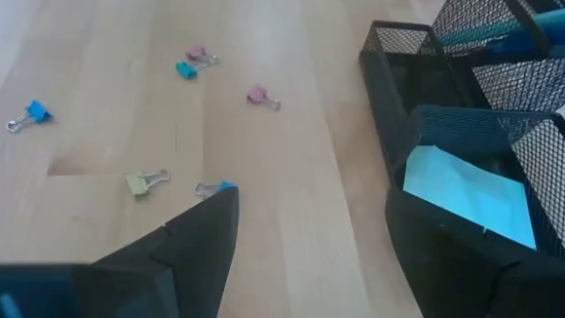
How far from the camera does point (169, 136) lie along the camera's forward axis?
222 millimetres

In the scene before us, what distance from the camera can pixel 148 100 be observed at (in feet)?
0.78

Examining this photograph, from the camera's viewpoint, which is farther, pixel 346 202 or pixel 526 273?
pixel 346 202

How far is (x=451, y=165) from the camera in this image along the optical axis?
0.22m

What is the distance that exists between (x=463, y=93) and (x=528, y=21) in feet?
0.25

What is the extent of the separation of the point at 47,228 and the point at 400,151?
8.65 inches

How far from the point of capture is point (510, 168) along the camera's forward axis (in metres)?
0.24

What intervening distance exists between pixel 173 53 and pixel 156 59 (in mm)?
16

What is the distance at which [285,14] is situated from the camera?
316mm

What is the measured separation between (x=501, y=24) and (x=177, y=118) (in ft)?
0.74

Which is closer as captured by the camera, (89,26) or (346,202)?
(346,202)

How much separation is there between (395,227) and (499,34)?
0.18 meters

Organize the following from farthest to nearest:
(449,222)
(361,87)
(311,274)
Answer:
1. (361,87)
2. (311,274)
3. (449,222)

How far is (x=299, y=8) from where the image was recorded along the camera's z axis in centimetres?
32.3

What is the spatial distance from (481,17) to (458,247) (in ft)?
0.70

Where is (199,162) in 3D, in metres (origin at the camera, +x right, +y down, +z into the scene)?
(-0.056, 0.002, 0.214)

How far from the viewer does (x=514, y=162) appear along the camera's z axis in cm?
23.5

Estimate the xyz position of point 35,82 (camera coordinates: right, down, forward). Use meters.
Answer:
(-0.182, -0.056, 0.231)

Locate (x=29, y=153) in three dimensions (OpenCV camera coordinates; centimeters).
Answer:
(-16.2, -0.3, 20.2)

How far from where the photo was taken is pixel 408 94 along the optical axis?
26.5cm

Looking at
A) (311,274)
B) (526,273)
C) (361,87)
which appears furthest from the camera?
(361,87)

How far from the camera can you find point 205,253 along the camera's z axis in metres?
0.08

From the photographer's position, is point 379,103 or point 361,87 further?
point 361,87
